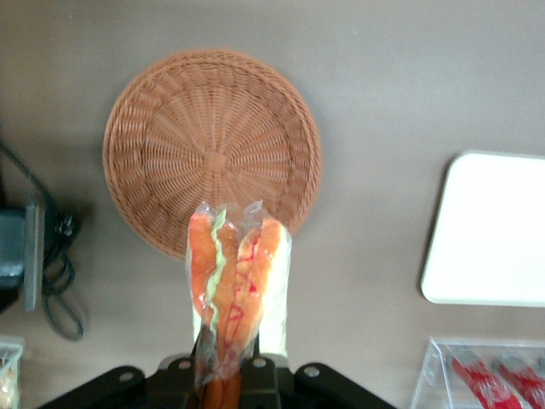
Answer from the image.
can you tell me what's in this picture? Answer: a black gripper is by a plastic-wrapped sandwich-like food item on a grey surface, with a round woven basket, a white board or tray, a dark cable and some clear containers around it.
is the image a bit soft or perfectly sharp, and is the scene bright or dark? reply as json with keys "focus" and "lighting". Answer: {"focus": "a bit soft", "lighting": "bright"}
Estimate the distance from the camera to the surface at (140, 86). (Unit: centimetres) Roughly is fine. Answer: 40 cm
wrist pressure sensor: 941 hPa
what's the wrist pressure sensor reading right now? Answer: the wrist pressure sensor reads 941 hPa.
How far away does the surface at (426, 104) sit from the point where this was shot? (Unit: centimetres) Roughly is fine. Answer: 49 cm
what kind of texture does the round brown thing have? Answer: woven wicker
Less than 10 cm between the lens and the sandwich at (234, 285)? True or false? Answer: False
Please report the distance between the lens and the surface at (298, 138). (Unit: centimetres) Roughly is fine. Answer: 46 cm
